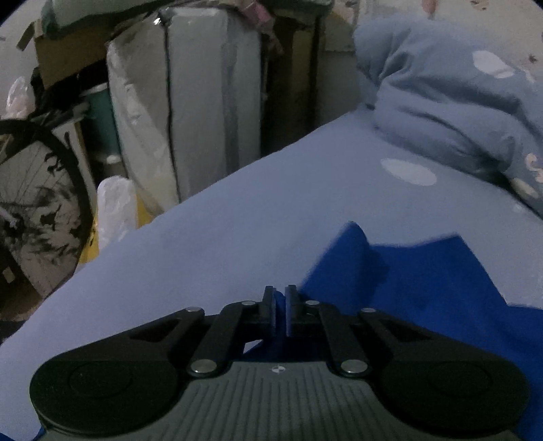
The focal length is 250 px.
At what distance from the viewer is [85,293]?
0.475 ft

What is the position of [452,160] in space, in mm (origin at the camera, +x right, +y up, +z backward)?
(295, 122, -345)

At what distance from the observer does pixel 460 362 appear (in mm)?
50

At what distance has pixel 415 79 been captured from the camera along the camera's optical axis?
359 millimetres

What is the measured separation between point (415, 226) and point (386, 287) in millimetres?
98

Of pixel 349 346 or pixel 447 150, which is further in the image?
pixel 447 150

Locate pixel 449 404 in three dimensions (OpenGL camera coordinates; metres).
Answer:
(0.039, -0.039, -0.037)

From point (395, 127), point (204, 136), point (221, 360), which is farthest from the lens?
point (204, 136)

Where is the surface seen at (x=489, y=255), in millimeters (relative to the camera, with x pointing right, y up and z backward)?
(223, -25, -197)

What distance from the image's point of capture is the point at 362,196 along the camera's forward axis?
0.263 meters

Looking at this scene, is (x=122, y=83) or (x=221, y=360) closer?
(x=221, y=360)

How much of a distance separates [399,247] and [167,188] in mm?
528

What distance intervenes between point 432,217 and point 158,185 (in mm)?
575

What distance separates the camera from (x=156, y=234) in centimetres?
20.1

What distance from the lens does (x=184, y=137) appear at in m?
0.486

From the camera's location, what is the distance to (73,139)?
54.0 centimetres

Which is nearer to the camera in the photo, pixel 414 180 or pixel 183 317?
pixel 183 317

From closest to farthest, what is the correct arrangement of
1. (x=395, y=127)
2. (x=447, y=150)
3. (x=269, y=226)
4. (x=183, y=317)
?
(x=183, y=317) → (x=269, y=226) → (x=447, y=150) → (x=395, y=127)

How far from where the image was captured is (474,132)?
0.970ft

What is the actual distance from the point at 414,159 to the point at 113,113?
0.734 m

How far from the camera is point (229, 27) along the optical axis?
0.413 metres

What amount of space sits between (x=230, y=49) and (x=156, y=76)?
0.174m

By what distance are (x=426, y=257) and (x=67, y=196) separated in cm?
88.5
